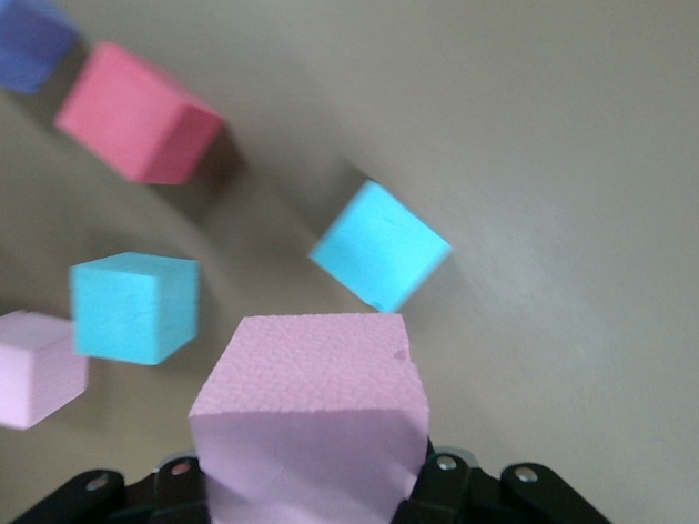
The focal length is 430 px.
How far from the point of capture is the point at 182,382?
1.146ft

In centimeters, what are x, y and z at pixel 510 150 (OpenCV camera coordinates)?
(11.2, -7.7, 29.5)

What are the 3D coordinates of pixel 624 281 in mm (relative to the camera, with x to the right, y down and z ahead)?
(195, 14, 301)

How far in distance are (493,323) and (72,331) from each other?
1.056 ft

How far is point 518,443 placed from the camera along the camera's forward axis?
0.328m

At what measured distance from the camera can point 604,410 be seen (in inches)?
12.47

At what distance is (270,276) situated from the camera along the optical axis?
328 millimetres

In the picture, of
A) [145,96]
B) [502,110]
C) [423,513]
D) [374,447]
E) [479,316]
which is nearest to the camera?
[423,513]

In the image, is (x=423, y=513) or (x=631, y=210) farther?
(x=631, y=210)

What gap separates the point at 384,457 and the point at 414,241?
6.17 inches

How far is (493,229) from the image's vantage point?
30.5 cm

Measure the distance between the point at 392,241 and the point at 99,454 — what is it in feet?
1.053

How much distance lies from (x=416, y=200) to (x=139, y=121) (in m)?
0.186

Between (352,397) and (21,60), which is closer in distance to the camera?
(352,397)

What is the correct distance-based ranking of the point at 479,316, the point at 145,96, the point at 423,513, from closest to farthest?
the point at 423,513 → the point at 145,96 → the point at 479,316

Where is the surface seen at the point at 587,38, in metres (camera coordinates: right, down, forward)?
(0.157, -0.147, 0.279)

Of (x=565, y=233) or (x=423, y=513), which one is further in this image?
(x=565, y=233)

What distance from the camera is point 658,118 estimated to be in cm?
28.2

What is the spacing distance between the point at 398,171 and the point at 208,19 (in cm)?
17.2

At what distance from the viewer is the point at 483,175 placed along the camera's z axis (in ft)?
0.983

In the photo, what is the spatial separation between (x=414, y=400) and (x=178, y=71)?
11.76 inches

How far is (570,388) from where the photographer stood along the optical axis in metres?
0.317

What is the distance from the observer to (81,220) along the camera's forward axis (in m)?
0.336
